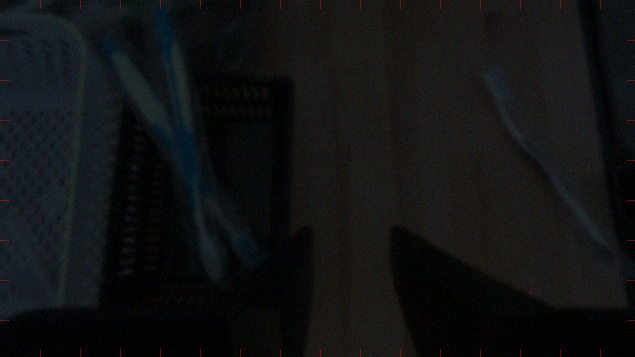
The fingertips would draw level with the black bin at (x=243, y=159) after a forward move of 0.152 m.
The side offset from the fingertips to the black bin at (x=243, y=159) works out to 0.072 m left.
